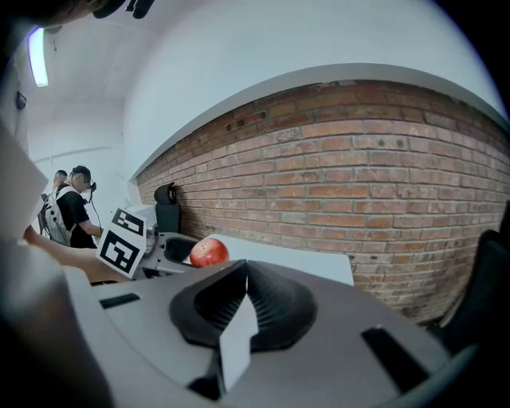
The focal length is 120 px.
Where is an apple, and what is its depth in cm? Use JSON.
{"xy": [209, 253], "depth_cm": 20.4}
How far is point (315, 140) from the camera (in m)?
0.393
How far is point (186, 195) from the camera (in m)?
0.865
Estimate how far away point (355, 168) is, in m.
0.347
